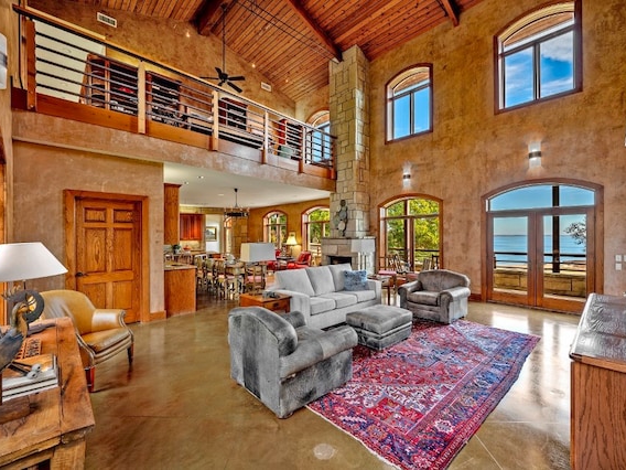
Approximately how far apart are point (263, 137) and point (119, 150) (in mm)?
2883

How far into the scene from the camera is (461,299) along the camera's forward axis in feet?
16.1

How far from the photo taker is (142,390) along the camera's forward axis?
278 centimetres

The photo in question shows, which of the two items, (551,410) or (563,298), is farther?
(563,298)

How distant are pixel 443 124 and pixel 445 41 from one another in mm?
1757

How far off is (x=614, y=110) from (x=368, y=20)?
4.97 m

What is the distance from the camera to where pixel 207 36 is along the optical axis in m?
8.63

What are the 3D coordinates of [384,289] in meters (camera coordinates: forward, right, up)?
(7.69, 1.73, -1.33)

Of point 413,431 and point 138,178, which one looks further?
point 138,178

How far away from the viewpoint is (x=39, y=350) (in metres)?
1.78

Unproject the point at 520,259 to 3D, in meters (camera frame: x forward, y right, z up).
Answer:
(5.97, 3.91, -0.47)

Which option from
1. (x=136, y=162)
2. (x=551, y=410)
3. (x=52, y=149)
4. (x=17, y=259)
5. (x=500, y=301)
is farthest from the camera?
(x=500, y=301)

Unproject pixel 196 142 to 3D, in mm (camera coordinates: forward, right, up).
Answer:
(5176, -1911, 1511)

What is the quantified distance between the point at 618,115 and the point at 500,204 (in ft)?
6.80

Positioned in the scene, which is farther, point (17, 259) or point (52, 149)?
point (52, 149)

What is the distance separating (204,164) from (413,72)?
5525 mm

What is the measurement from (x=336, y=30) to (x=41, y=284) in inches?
305

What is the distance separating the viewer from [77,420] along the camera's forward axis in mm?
1095

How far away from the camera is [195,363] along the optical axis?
3358 millimetres

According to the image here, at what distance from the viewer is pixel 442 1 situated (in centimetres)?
615

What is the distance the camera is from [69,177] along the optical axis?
13.8 feet

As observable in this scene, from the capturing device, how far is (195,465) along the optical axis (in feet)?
6.13

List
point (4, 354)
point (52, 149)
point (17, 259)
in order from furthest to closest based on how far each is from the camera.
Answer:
point (52, 149) > point (17, 259) > point (4, 354)
